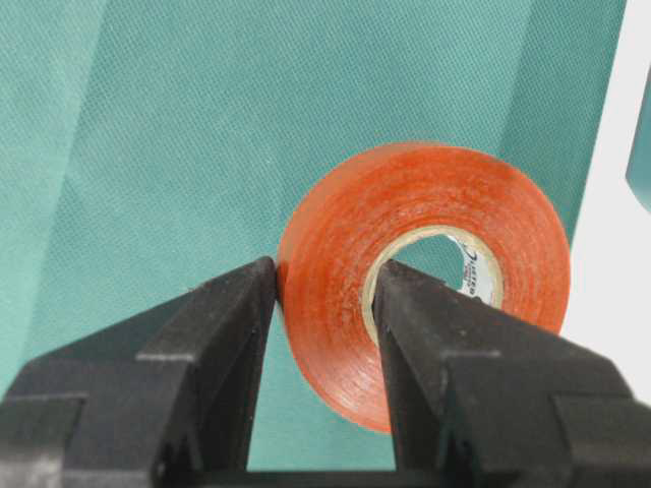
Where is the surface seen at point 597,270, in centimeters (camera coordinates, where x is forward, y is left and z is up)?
(24.8, -10.4, -0.6)

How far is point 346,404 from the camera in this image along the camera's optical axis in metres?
0.161

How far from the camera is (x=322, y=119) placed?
22.2 cm

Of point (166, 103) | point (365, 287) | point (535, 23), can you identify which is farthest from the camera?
point (535, 23)

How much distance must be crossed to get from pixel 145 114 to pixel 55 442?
0.516ft

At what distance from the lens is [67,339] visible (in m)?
0.207

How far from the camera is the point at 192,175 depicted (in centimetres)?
21.3

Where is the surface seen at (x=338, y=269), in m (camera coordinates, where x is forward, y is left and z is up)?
(0.156, -0.004, -0.004)

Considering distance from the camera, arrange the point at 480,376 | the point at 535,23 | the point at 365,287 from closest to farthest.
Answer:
1. the point at 480,376
2. the point at 365,287
3. the point at 535,23

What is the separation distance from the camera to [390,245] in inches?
6.15

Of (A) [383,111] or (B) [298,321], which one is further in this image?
(A) [383,111]

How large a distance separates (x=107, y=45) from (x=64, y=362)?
0.492ft

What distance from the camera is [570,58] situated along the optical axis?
24.2 centimetres

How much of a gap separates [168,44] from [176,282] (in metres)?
0.076

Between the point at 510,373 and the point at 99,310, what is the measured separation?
15.8 cm

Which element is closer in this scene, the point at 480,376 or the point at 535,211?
the point at 480,376

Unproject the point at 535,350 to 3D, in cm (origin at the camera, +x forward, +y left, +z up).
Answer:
(8.7, -2.8, -1.3)

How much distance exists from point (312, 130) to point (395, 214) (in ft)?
0.249

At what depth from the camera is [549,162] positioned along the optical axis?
0.243m

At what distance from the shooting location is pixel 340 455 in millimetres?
232

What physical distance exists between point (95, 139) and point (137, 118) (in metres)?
0.015

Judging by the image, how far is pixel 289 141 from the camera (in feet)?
0.721
